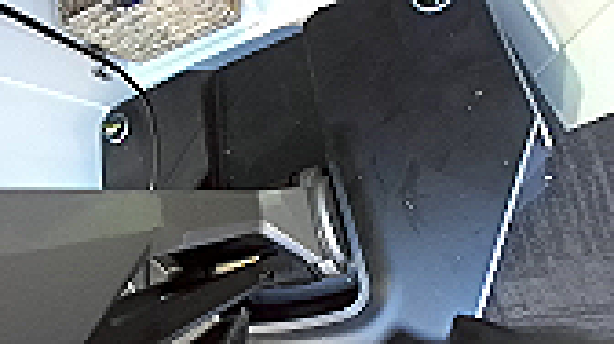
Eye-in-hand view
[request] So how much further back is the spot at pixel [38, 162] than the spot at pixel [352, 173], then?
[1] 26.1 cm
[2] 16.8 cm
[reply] 2
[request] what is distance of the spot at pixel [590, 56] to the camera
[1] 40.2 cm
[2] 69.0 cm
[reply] 1
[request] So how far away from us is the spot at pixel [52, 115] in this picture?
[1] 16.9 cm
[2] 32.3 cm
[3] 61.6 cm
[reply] 3
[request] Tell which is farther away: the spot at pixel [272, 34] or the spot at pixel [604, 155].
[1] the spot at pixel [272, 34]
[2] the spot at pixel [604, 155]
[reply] 1
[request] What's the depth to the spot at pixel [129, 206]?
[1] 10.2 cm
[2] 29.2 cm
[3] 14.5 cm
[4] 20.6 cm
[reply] 3
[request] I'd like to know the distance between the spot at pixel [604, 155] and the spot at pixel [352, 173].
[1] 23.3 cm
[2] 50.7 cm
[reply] 2
